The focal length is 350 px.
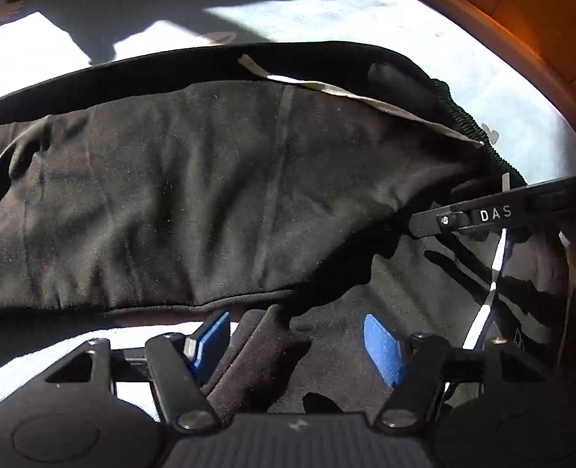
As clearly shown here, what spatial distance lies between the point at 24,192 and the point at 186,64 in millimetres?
190

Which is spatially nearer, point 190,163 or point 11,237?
point 11,237

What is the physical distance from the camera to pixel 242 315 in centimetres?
20.7

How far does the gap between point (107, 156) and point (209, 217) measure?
0.099m

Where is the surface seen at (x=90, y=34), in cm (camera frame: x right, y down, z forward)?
(-23.6, -23.5, 31.0)

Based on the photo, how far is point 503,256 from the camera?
0.289 meters

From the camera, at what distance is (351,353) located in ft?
0.702

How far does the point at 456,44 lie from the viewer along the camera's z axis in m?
0.579

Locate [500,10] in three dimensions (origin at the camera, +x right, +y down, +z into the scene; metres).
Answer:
(0.509, -0.546, 0.588)

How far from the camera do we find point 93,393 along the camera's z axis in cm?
6.3

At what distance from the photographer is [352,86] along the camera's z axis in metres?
0.357

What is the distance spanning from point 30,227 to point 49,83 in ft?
0.494

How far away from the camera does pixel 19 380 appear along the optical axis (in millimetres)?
145

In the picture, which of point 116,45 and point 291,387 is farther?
point 116,45

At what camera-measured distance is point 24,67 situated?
0.261m

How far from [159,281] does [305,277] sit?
9.2 cm

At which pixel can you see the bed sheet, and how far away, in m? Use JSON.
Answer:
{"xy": [301, 3], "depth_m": 0.465}

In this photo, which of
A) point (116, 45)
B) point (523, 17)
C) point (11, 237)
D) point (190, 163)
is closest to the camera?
point (11, 237)
